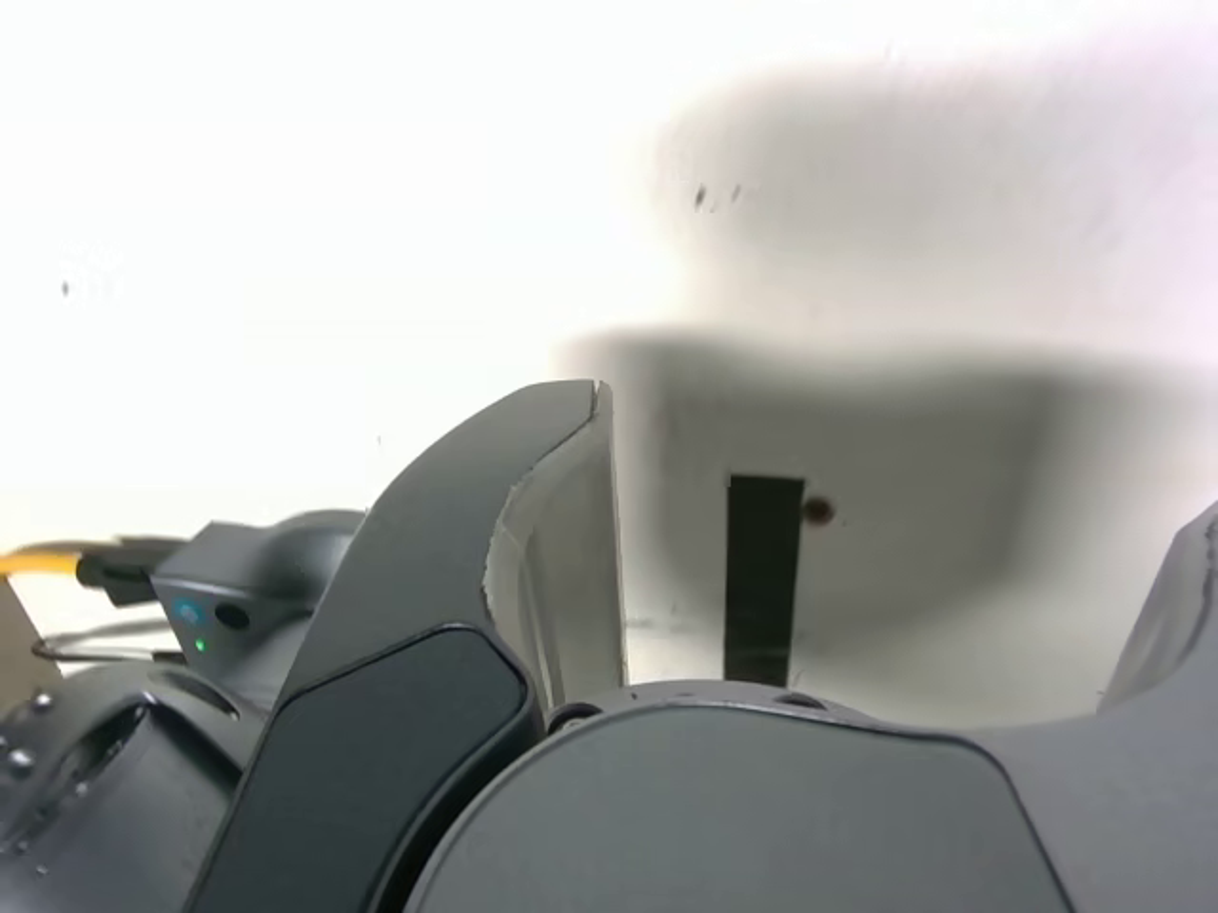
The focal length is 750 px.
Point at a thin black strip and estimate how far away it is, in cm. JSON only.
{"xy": [764, 505], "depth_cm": 20.0}
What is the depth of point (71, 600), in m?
0.291
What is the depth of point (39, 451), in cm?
24.9
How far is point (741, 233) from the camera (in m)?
0.165
